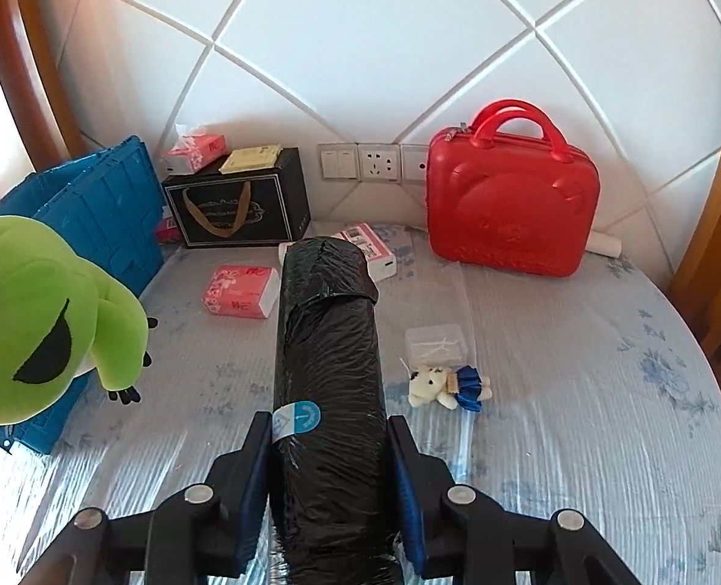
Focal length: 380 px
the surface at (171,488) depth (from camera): 39.9 cm
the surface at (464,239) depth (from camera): 62.9 cm
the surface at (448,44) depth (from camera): 53.9 cm
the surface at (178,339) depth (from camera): 59.7 cm
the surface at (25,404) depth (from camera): 12.6 cm
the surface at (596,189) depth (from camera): 49.8 cm
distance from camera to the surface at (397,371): 52.4 cm
